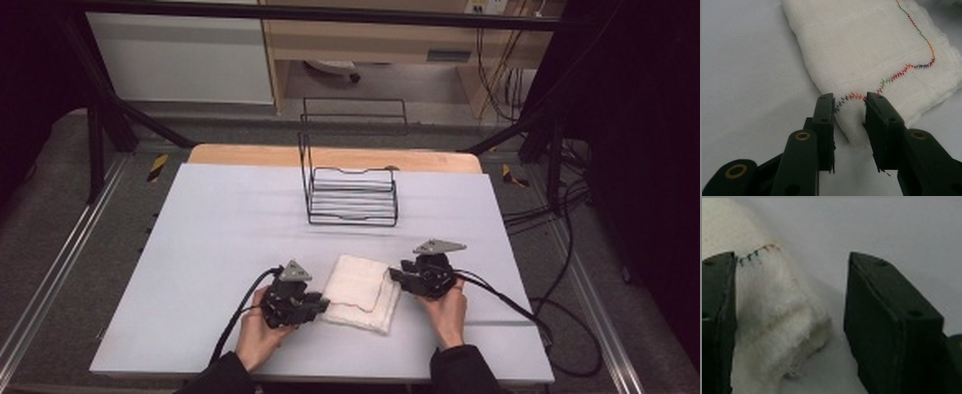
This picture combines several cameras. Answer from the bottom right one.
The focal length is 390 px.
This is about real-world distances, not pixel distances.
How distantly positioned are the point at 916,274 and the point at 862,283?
0.143ft

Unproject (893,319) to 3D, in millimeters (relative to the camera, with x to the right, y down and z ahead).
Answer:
(11, 4, 75)

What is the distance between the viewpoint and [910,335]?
7.4 cm

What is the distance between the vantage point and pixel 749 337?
0.09 meters

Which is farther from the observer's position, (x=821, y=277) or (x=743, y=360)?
(x=821, y=277)

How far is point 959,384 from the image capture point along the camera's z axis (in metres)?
0.07

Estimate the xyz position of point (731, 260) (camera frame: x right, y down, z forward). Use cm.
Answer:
(-2.3, -0.8, 8.8)

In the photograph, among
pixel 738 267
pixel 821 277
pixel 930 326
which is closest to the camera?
pixel 930 326

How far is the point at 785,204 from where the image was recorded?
0.14 m

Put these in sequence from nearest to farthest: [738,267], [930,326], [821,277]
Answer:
1. [930,326]
2. [738,267]
3. [821,277]

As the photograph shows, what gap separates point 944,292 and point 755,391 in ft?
0.21

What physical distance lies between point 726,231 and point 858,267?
0.04m

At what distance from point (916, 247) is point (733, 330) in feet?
0.23

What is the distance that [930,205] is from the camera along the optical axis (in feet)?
0.45

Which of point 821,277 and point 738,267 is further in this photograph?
point 821,277

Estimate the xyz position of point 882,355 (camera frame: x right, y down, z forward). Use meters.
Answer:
(0.009, 0.011, 0.081)

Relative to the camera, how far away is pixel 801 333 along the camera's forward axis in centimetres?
9.0

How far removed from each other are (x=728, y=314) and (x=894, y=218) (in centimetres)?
7.9

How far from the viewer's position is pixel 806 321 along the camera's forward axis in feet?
0.30

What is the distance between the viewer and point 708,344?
0.217 feet

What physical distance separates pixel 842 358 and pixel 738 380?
0.03 metres

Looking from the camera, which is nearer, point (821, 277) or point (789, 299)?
point (789, 299)

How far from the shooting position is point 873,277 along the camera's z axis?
3.40 inches
